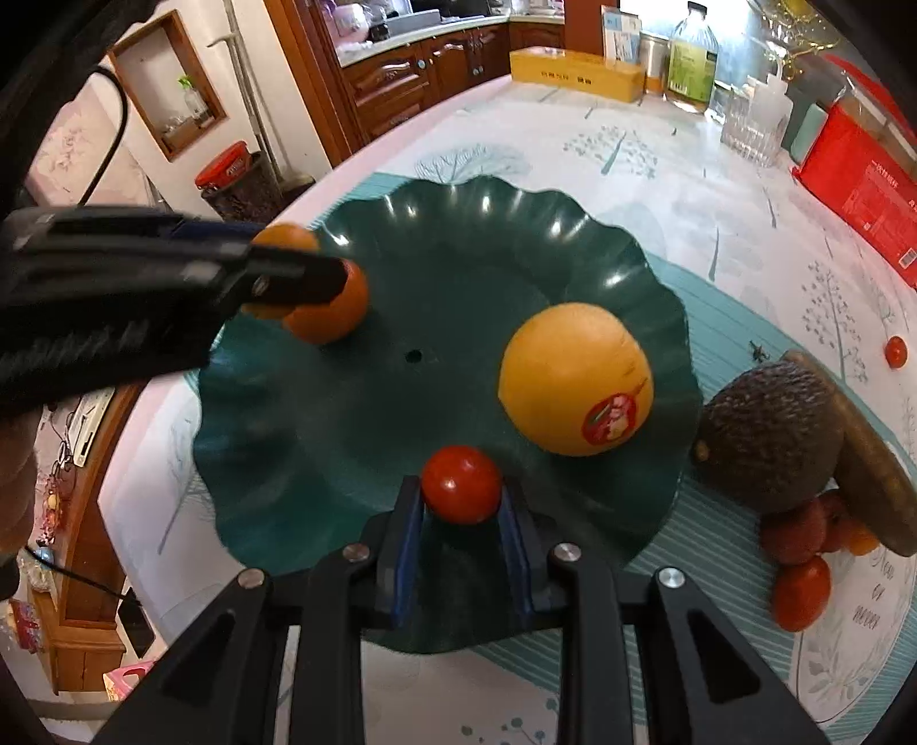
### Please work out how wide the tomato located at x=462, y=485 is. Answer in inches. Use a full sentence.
In reality, the tomato located at x=462, y=485 is 1.1 in wide.

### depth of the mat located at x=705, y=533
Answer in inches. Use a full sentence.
The range from the camera to the mat located at x=705, y=533 is 4.6 in.

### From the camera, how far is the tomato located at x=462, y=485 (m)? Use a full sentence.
From the viewpoint of this photo, the tomato located at x=462, y=485 is 0.110 m away.

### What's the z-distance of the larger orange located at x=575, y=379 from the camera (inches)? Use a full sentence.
In camera coordinates, the larger orange located at x=575, y=379 has a depth of 3.9 in.

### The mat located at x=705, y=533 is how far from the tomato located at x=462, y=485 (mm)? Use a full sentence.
The Euclidean distance from the tomato located at x=462, y=485 to the mat located at x=705, y=533 measures 111 mm.

